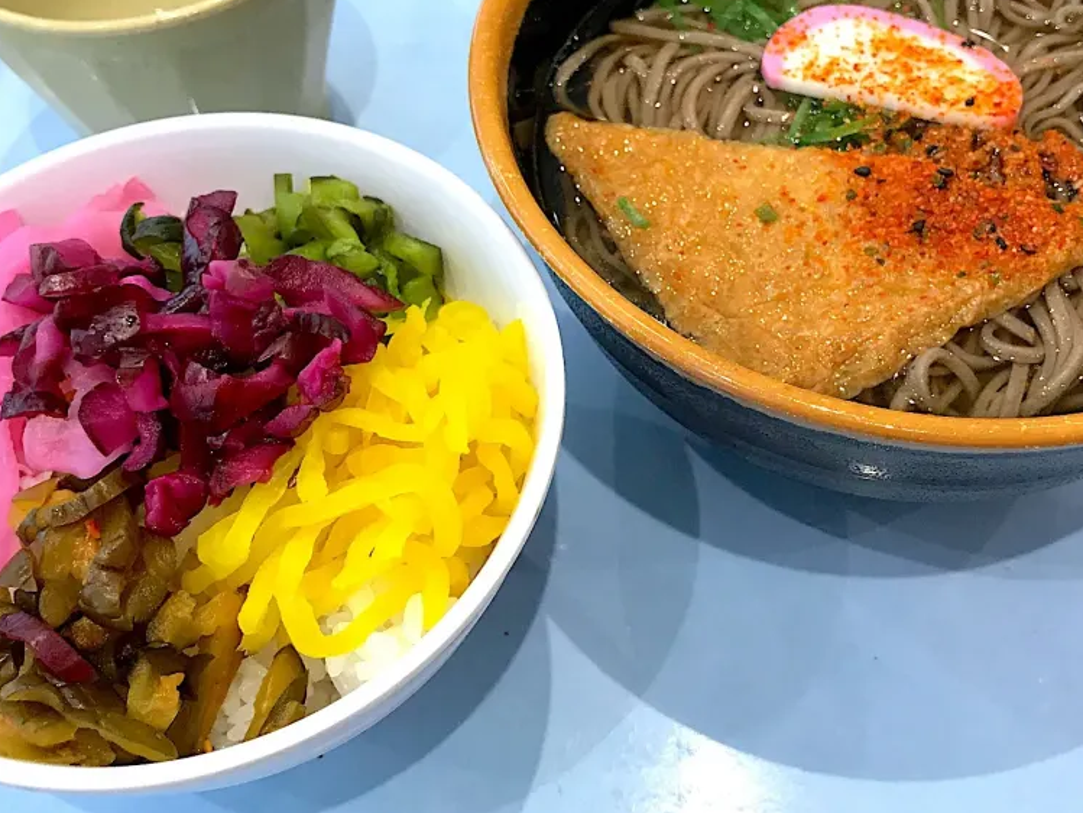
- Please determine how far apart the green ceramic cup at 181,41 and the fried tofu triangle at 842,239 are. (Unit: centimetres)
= 13.4
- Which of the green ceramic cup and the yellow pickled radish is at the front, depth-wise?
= yellow pickled radish
